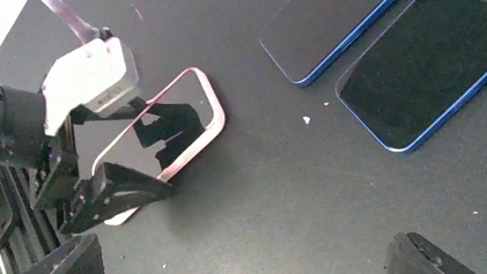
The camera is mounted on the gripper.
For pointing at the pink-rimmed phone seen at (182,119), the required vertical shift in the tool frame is down.
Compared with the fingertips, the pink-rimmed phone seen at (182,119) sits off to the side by 52 mm to the left.
